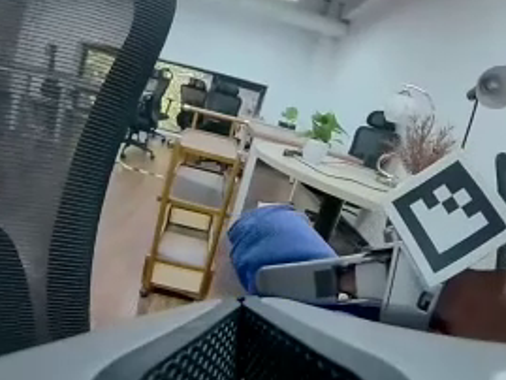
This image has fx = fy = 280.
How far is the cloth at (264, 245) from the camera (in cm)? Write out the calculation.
Real span ≈ 8.2 cm
Opposite edges: (230, 263), (309, 224)
Span in the image = √((309 − 230)² + (263 − 224)²) = 88 px
Depth = focal length × real span / span in the image = 280 × 8.2 / 88 = 26.1 cm
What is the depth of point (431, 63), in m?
1.900
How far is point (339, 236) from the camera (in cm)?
247.0
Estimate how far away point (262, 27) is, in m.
4.543
